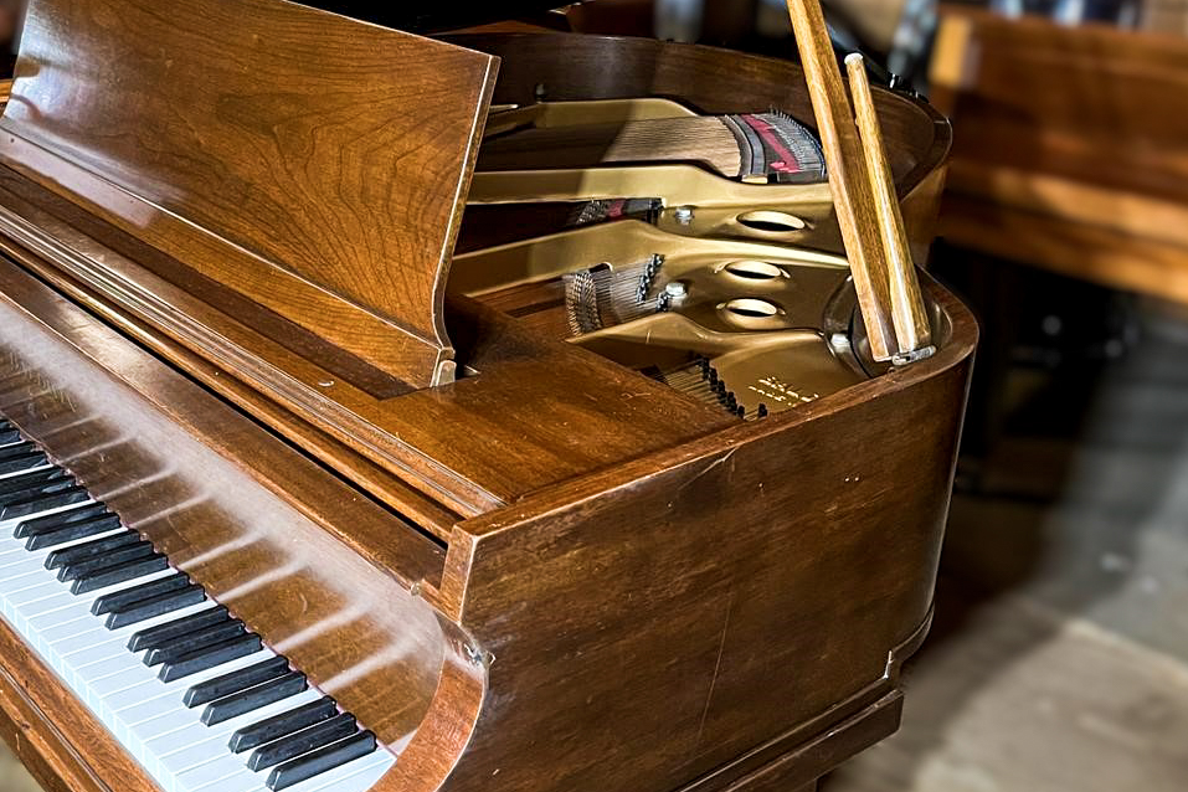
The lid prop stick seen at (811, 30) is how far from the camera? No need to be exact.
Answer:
2.1 metres, roughly.
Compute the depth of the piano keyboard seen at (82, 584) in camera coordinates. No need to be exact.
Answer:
The camera is 2.0 metres from the piano keyboard seen at (82, 584).
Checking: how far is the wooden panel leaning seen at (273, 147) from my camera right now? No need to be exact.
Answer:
About 2.1 metres.
